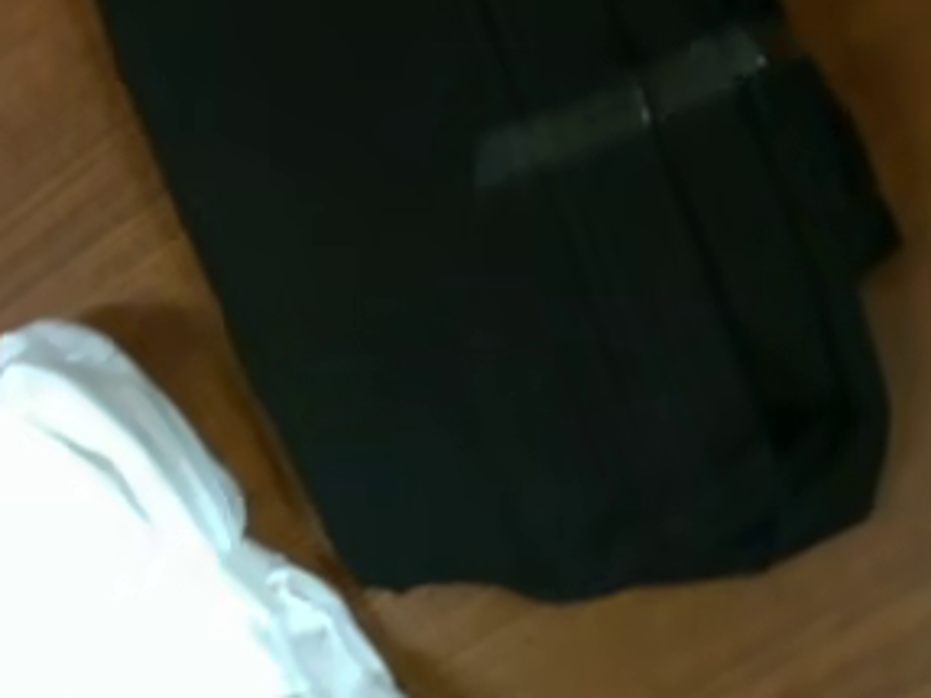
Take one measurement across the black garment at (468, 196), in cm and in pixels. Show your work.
True size ≈ 16.9 cm
Edge pixels: (222, 301), (795, 58)
Size in the image = √((795 - 222)² + (301 - 58)²) = 622 px
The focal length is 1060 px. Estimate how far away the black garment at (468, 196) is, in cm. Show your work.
Depth = focal length · true size / size in the image = 1060 · 16.9 / 622 = 28.8 cm
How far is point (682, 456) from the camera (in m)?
0.279
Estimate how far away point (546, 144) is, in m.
0.277
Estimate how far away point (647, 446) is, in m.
0.280
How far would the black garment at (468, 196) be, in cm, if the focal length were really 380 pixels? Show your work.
Depth = focal length · true size / size in the image = 380 · 16.9 / 622 = 10.3 cm
